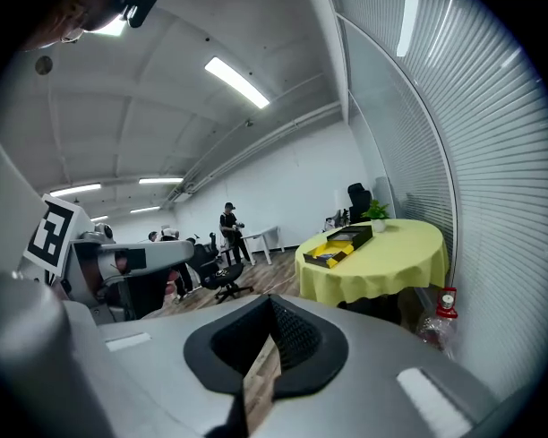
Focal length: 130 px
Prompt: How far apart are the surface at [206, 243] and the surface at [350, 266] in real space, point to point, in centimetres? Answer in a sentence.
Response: The Euclidean distance from the surface at [206, 243] to the surface at [350, 266] measures 590.0 centimetres.

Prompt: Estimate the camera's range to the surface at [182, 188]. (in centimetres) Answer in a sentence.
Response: From the lens, the surface at [182, 188] is about 452.7 centimetres away.

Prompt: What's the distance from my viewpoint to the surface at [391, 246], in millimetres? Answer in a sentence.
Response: The surface at [391, 246] lies at roughly 579 millimetres from the camera.

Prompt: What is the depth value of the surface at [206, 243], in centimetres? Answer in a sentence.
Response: Seen from the camera, the surface at [206, 243] lies at a depth of 540.0 centimetres.

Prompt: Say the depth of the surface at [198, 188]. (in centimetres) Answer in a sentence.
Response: From the lens, the surface at [198, 188] is about 444.6 centimetres away.

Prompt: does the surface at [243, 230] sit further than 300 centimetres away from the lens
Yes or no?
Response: yes

